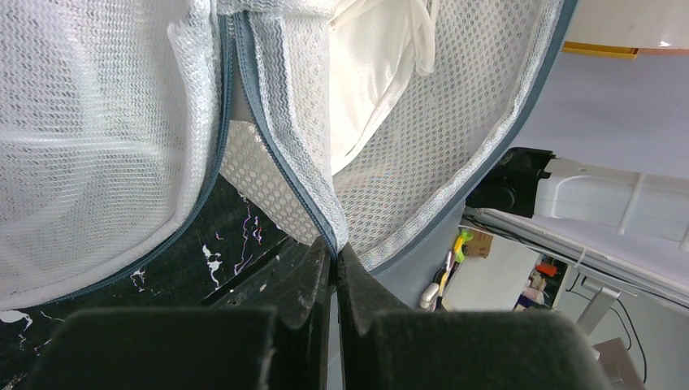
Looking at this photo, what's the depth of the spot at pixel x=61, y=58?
110 millimetres.
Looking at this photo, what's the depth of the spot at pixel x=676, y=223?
341 millimetres.
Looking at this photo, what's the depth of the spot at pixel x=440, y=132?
203 millimetres.
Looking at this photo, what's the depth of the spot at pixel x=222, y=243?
246 millimetres.
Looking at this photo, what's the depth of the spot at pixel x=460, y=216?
798 millimetres.
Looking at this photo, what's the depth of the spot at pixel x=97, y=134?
123 millimetres.
